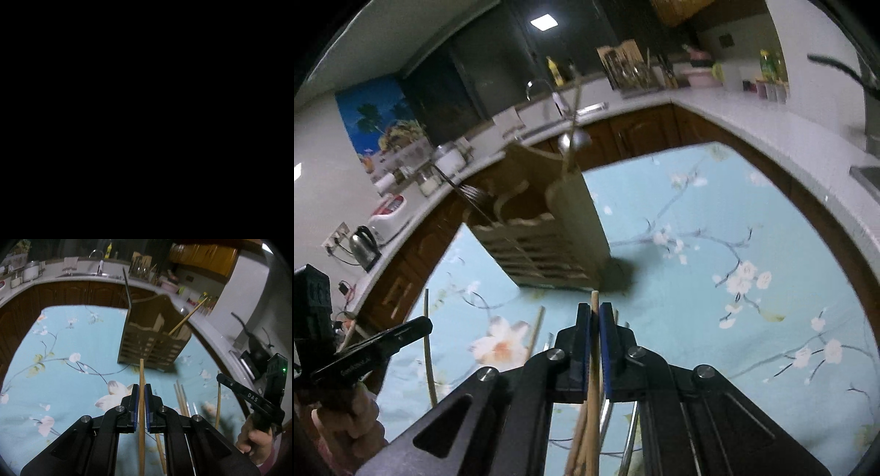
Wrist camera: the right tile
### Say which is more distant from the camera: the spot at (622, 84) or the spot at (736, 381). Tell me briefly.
The spot at (622, 84).

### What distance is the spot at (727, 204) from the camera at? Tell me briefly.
296 mm or so.

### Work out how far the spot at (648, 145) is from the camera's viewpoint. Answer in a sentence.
The camera is 1122 mm from the spot at (648, 145).

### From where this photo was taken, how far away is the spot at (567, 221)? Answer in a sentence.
The camera is 210 mm from the spot at (567, 221).

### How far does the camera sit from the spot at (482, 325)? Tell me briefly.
295 mm from the camera.

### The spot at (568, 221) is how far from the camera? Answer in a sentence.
It's about 212 mm away.

